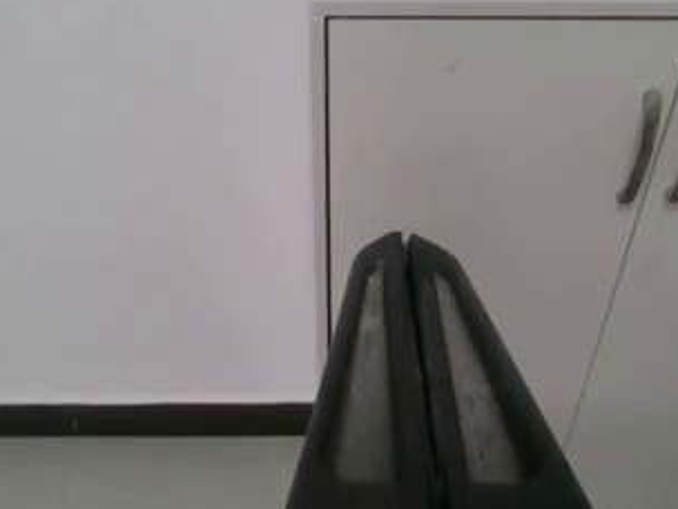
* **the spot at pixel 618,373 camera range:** 773 millimeters
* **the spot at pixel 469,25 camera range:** 535 millimeters
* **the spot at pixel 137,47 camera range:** 865 millimeters
